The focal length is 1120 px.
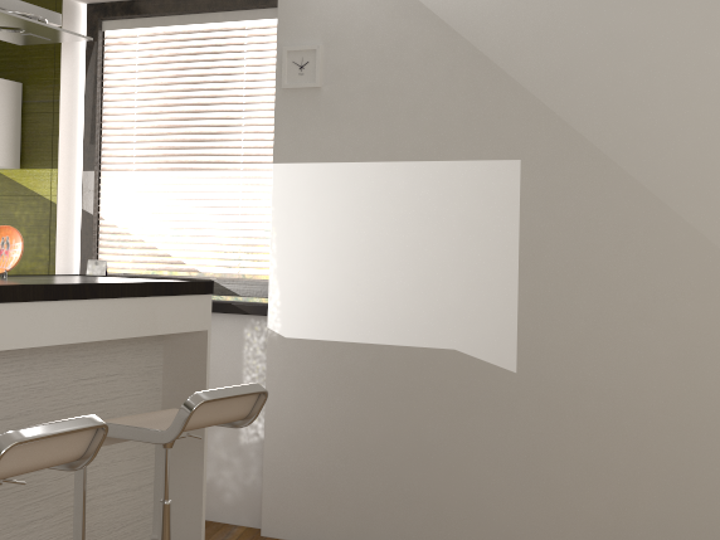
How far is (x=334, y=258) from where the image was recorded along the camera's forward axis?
4768 mm

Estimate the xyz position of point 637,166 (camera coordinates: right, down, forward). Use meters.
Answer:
(1.04, -0.39, 4.30)

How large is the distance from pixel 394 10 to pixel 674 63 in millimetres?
1145

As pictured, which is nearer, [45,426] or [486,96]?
[45,426]

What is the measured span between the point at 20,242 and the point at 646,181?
233cm

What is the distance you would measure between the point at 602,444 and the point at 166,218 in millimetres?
2360

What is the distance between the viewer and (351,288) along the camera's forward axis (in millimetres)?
4737

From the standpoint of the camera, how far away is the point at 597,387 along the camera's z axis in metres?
4.35

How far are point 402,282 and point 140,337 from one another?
111 cm

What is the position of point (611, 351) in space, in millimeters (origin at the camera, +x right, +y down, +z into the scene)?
(953, 312, 4335)

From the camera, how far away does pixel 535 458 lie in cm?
445

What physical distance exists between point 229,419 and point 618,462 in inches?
66.8

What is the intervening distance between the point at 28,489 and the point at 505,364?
1.90 meters

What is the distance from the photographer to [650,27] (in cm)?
428

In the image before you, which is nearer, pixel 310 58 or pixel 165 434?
pixel 165 434

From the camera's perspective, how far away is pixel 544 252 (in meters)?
4.43

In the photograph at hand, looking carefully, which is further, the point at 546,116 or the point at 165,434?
the point at 546,116

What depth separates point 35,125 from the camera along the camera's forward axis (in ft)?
18.0

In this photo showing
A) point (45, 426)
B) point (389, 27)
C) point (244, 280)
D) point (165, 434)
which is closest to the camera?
point (45, 426)

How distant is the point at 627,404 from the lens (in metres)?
4.31

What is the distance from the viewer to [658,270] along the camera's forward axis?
14.0 feet

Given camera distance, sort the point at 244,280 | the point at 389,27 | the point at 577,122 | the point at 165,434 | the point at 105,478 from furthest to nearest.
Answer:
the point at 244,280
the point at 389,27
the point at 577,122
the point at 105,478
the point at 165,434

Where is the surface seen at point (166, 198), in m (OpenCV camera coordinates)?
(-0.95, -0.35, 5.43)
